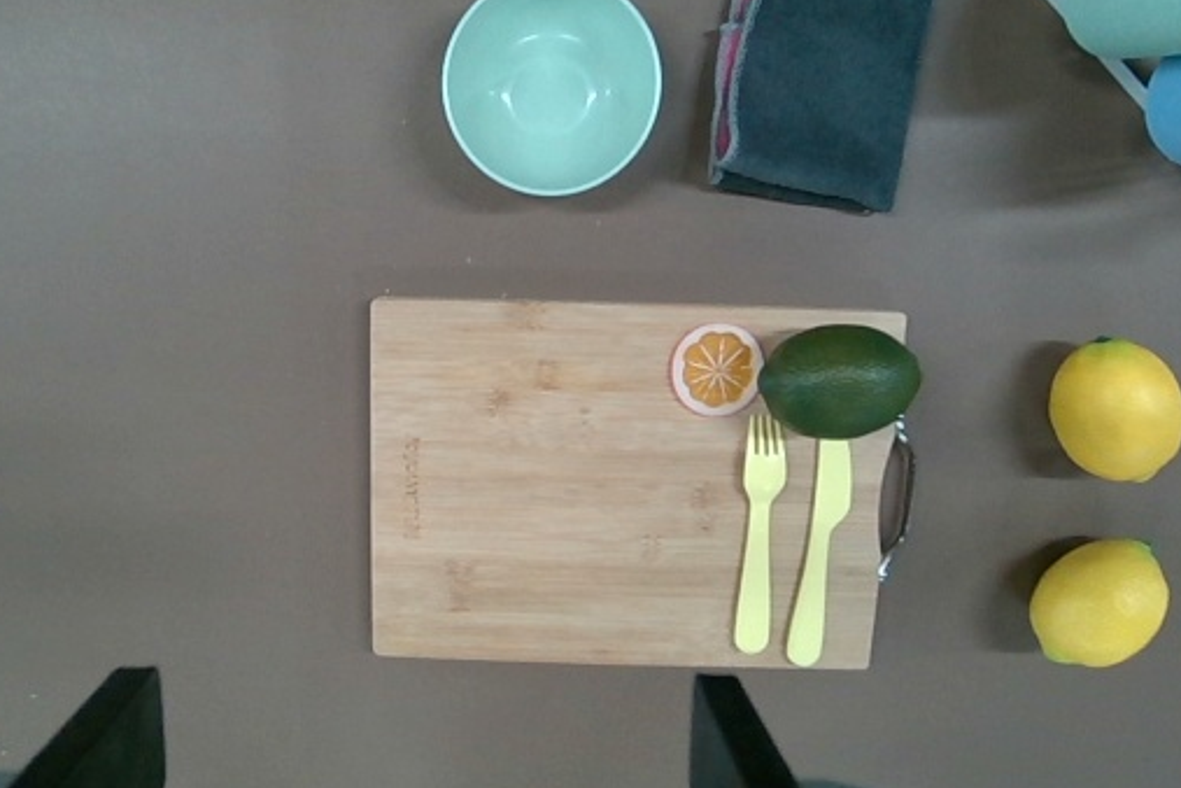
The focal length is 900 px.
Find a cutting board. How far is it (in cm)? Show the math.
Location: (630, 481)
Edges: (627, 663), (638, 304)
Size in the image = √((638 − 627)² + (663 − 304)²) = 359 px
True size ≈ 23.8 cm
Distance from the camera = focal length × true size / size in the image = 900 × 23.8 / 359 = 59.7 cm
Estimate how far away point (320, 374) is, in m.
0.580
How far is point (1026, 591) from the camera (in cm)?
59.1
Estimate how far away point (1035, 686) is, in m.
0.603
